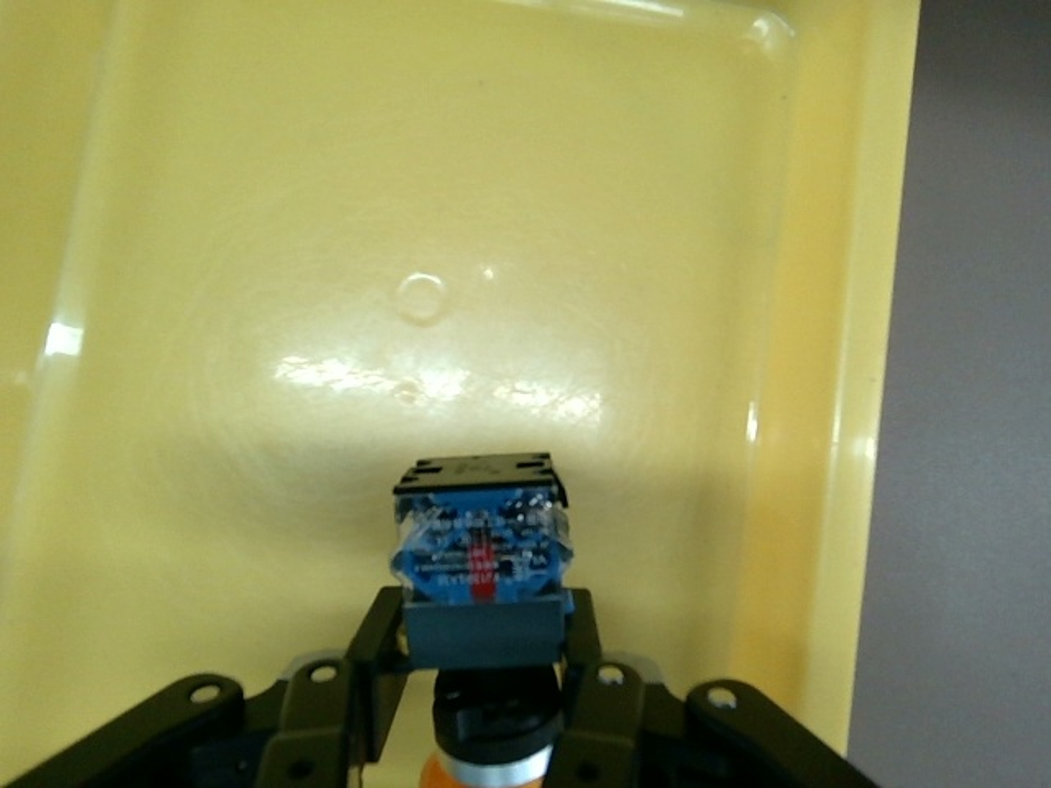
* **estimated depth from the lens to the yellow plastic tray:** 19.3 cm
